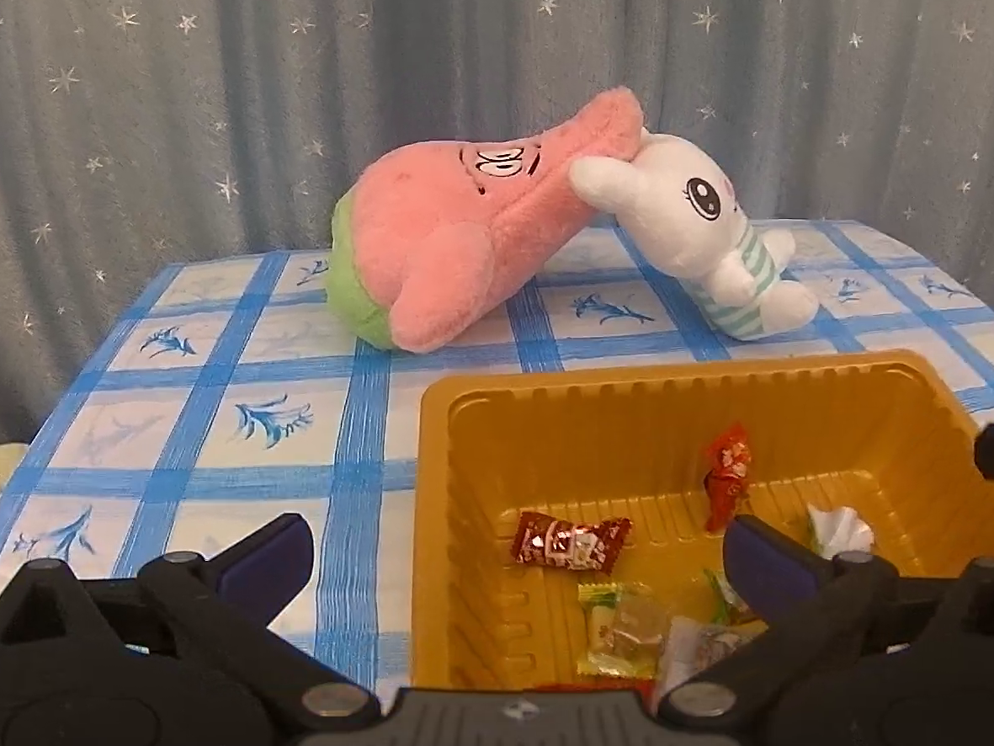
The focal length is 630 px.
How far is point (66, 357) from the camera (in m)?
0.65
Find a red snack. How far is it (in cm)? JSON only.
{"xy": [552, 542], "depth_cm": 27.4}
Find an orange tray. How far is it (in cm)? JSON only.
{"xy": [874, 436], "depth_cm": 30.9}
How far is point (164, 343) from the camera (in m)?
0.45
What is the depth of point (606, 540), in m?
0.27
